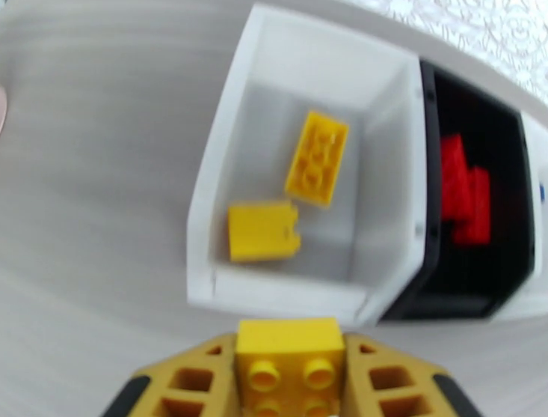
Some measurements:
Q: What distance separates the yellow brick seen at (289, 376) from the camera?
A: About 0.08 meters from the camera.
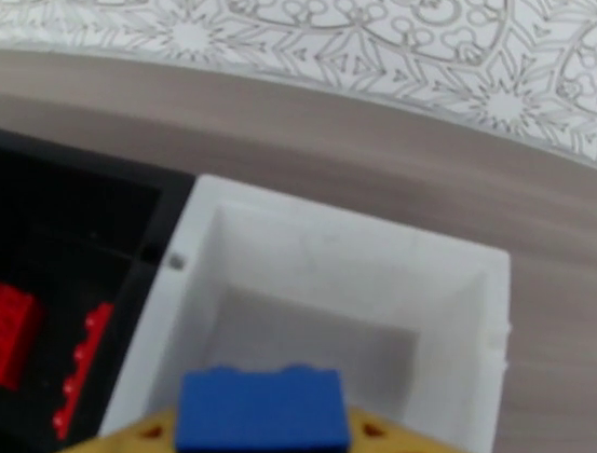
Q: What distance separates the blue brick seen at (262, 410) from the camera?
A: About 0.08 meters from the camera.
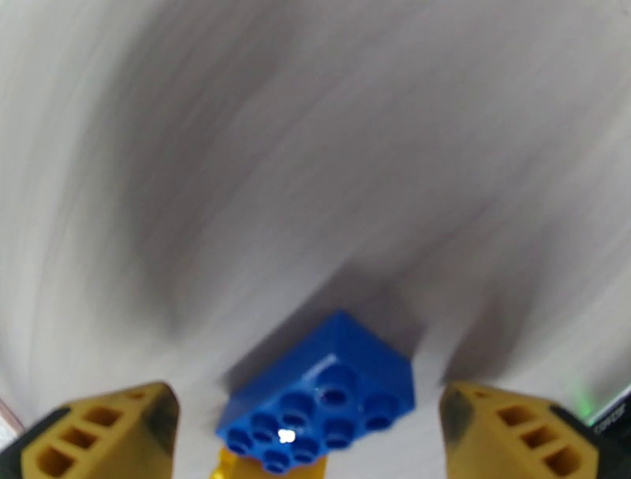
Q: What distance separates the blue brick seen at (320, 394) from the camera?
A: About 0.07 meters from the camera.
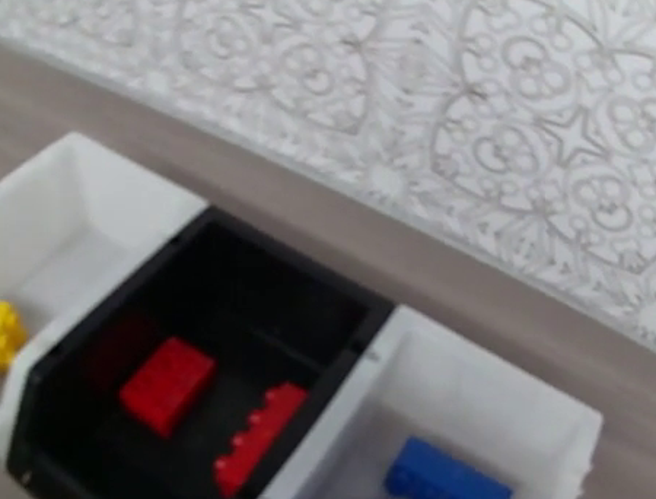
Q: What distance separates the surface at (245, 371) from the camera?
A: About 0.36 meters from the camera.
